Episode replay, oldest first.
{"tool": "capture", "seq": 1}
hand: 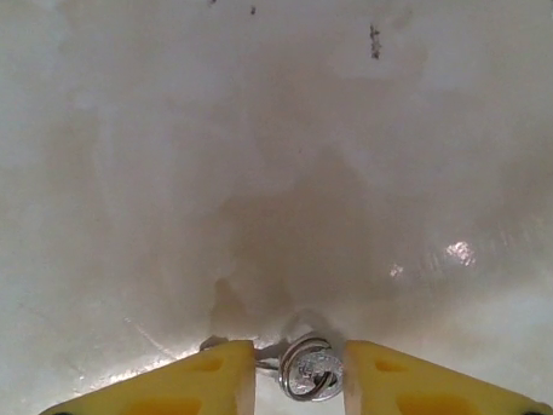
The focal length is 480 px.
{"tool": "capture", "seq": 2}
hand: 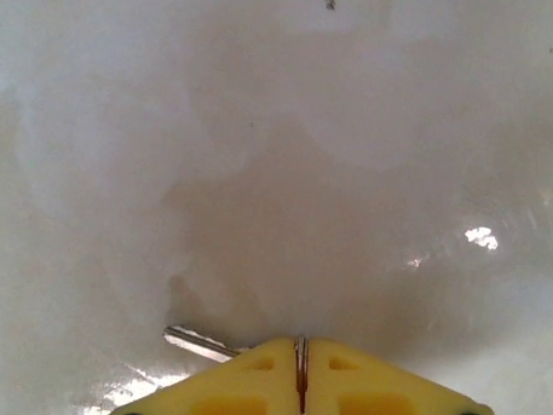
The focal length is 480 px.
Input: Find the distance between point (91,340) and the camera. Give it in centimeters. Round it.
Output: Roughly 10 cm from the viewpoint.
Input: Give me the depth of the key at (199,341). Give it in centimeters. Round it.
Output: 10 cm or so.
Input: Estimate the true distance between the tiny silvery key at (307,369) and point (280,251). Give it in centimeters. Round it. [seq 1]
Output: Somewhere around 3 cm.
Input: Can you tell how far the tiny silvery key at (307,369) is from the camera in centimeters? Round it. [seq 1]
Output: Estimated at 11 cm.
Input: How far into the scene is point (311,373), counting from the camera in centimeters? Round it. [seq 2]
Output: Around 8 cm.
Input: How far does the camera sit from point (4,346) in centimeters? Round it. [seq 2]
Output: 10 cm or so.
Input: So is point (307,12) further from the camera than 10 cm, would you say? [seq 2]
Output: No.
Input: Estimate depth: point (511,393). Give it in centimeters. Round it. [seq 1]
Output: Approximately 7 cm.
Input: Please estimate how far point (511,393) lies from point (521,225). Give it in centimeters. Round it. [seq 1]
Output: My estimate is 5 cm.
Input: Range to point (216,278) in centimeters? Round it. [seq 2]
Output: Point (216,278) sits about 9 cm away.
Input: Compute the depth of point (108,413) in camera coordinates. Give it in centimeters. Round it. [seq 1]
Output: Approximately 7 cm.
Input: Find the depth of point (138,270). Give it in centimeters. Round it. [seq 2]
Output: Estimated at 9 cm.
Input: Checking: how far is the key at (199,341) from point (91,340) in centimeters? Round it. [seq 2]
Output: Estimated: 2 cm.
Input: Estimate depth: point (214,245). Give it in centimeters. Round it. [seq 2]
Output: I'd say 9 cm.
